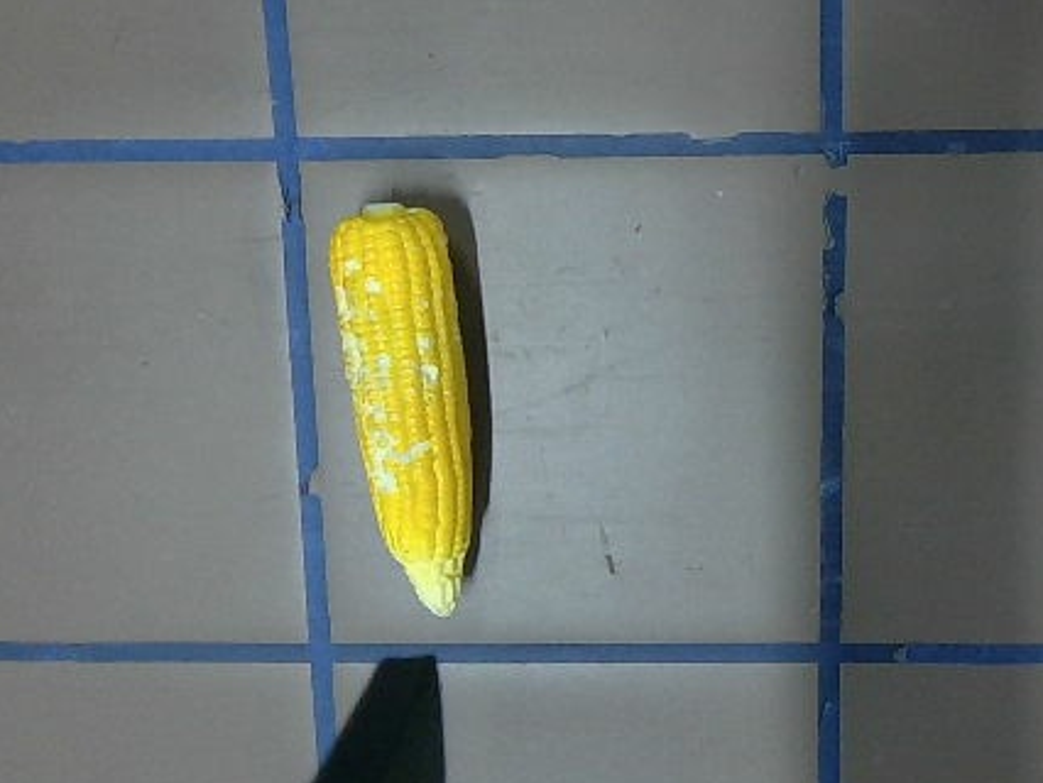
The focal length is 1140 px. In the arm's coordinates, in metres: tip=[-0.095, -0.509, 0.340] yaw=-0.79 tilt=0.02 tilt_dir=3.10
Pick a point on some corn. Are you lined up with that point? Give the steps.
Corn: at (392, 277)
Spot straight below the gripper: (733, 303)
Offset right in the image: about -0.138 m
Offset up in the image: about 0.020 m
Image right, in the arm's axes = (cos(yaw), sin(yaw)) = (cos(-0.79), sin(-0.79)) = (0.704, -0.710)
Image up, in the arm's axes = (-sin(yaw), cos(yaw)) = (0.710, 0.704)
Move = offset right * image right + offset up * image up = -0.138 * (0.704, -0.710) + 0.020 * (0.710, 0.704) = (-0.083, 0.112) m
New position = tip + move = (-0.095, -0.509) + (-0.083, 0.112) = (-0.178, -0.397) m
Distance to move = sqrt((-0.083)^2 + 0.112^2) = 0.139 m
Lined up (within 0.02 m)? 0.139 >= 0.02, so no
